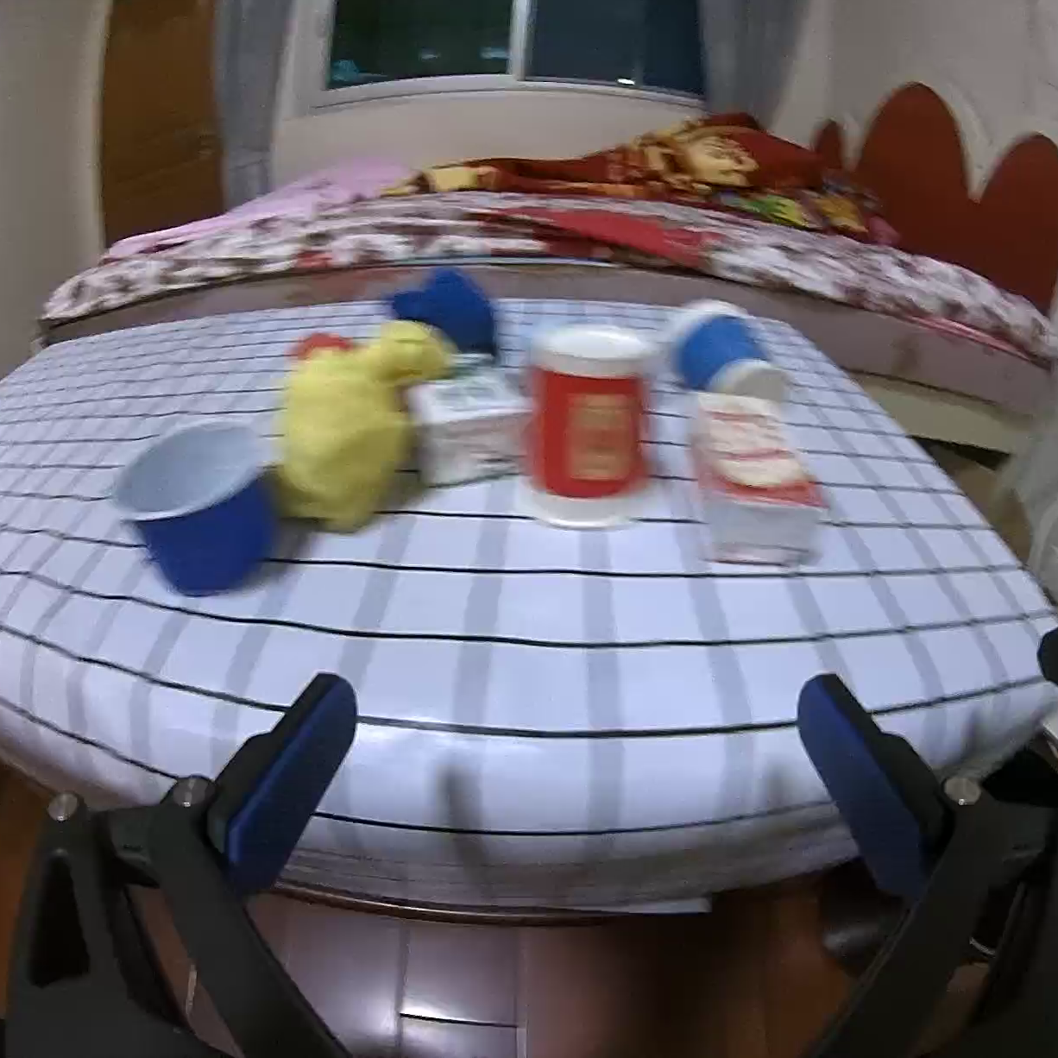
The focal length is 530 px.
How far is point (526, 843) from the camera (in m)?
0.154
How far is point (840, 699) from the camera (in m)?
0.091
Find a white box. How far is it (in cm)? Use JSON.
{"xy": [469, 420], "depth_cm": 24.9}
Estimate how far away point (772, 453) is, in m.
0.243
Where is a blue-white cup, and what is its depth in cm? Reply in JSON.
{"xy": [714, 350], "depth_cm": 31.8}
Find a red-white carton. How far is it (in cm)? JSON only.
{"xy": [762, 506], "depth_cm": 21.1}
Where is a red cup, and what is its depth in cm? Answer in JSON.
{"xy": [589, 374], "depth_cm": 20.8}
